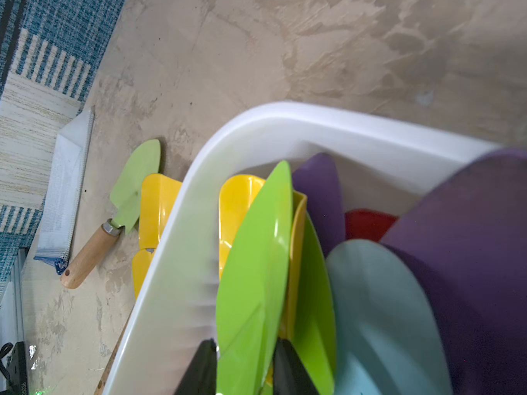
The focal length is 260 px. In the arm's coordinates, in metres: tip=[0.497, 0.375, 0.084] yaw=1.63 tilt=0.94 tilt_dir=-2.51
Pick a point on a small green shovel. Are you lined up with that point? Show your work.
Small green shovel: pixel (133, 187)
Spot straight below the gripper: (315, 334)
Error right in the picture ≈ -0.205 m
Error up in the picture ≈ 0.125 m
Picture right, in the arm's axes = (cos(yaw), sin(yaw)) = (cos(1.63), sin(1.63)) = (-0.059, 0.998)
Picture up, in the arm's axes = (-sin(yaw), cos(yaw)) = (-0.998, -0.059)
Move = error right × picture right + error up × picture up = -0.205 × (-0.059, 0.998) + 0.125 × (-0.998, -0.059) = (-0.113, -0.212) m
New position = tip + move = (0.497, 0.375) + (-0.113, -0.212) = (0.384, 0.163) m
Length of the move = √((-0.113)² + (-0.212)²) = 0.240 m
Lined up (within 0.02 m)? 0.240 ≥ 0.02, so no
